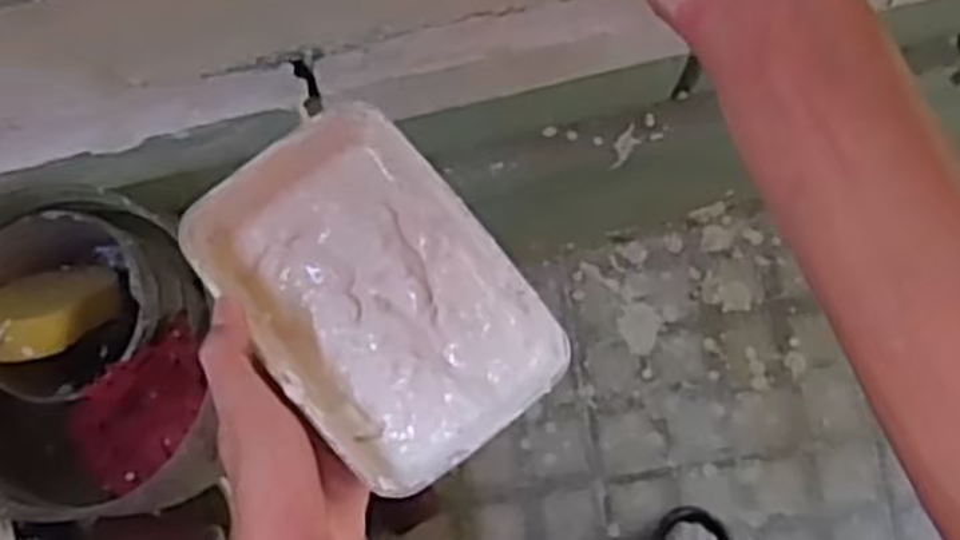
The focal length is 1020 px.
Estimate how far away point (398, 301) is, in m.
0.466
